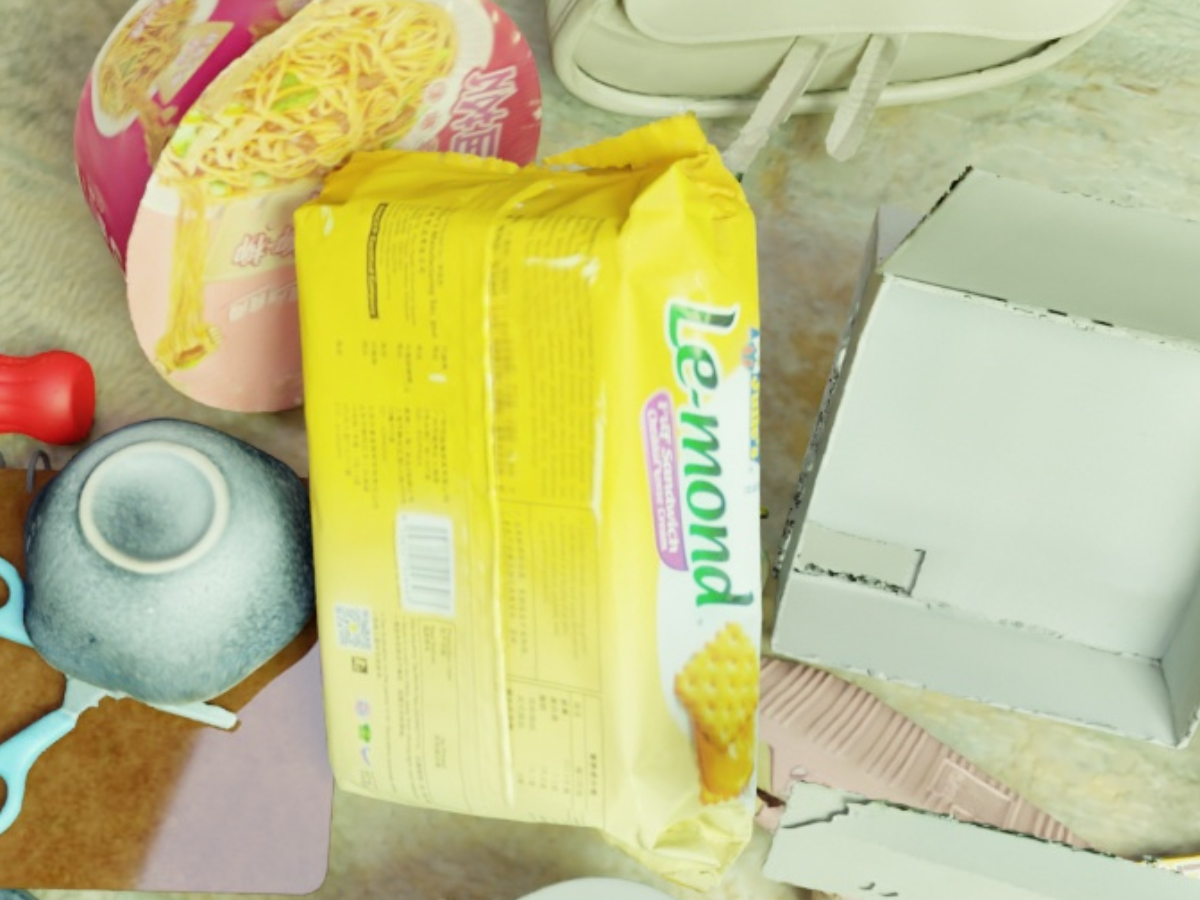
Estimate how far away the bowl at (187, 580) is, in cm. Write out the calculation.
Edges: (24, 562), (312, 562)
Actual span: about 10.2 cm
Span in the image = 312 - 24 = 288 px
Focal length: about 1640 px
Depth = focal length * actual span / span in the image = 1640 * 10.2 / 288 = 58.1 cm
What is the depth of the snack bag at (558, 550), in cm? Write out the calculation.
Edges: (660, 122), (700, 890)
Actual span: about 25.3 cm
Span in the image = sqrt((700 - 660)^2 + (890 - 122)^2) = 769 px
Depth = focal length * actual span / span in the image = 1640 * 25.3 / 769 = 54.0 cm
